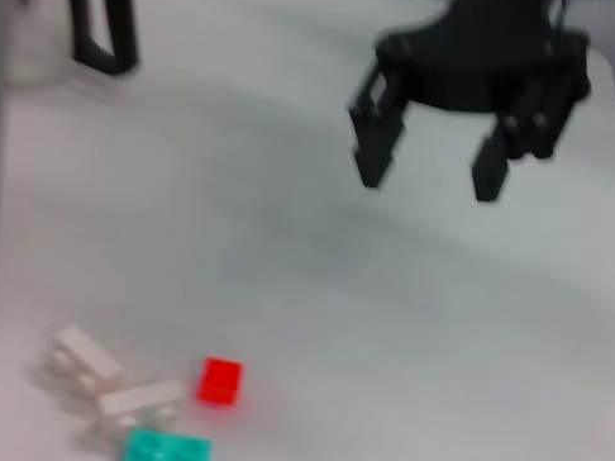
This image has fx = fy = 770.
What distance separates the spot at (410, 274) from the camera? 42.6 cm
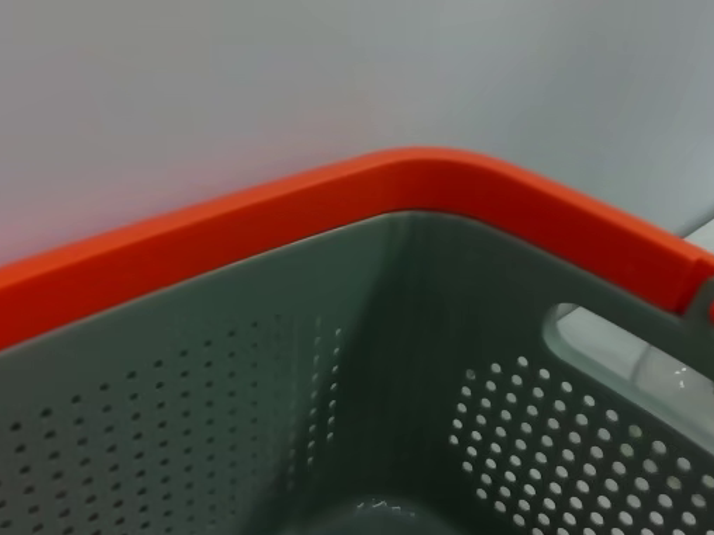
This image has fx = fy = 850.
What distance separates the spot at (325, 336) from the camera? 35.2 cm
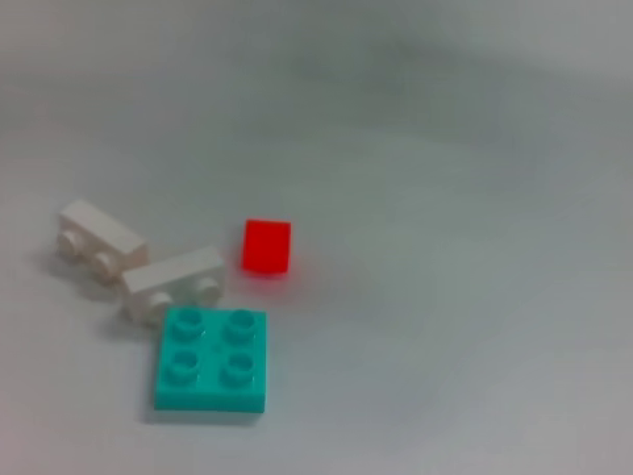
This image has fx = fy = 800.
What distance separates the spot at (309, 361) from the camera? 24.8 cm
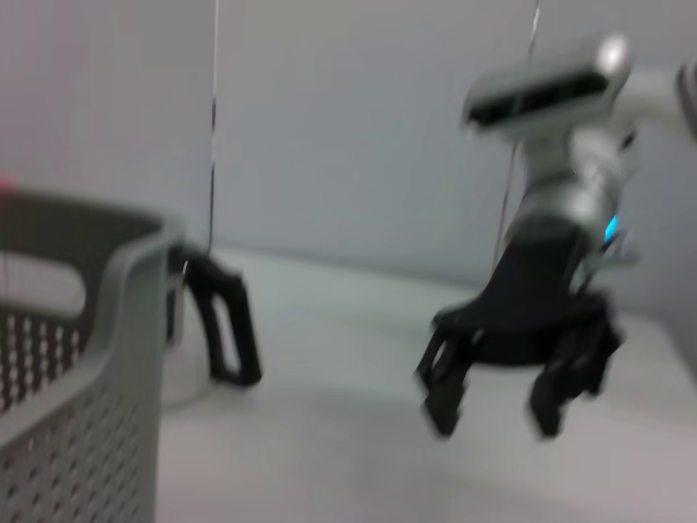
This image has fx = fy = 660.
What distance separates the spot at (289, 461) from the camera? 44.7 cm
